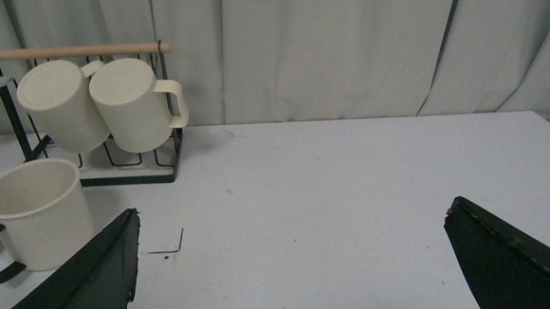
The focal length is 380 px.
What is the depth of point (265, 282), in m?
0.382
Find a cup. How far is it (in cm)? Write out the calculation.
Pixel: (26, 194)
Opposite edges: (11, 171), (39, 270)
Apparent span = √((39 - 11)² + (270 - 171)²) = 103 px
True span ≈ 10.9 cm
Depth = focal length × true span / apparent span = 380 × 10.9 / 103 = 40.2 cm
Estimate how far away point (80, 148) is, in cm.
48.2
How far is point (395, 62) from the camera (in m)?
0.585
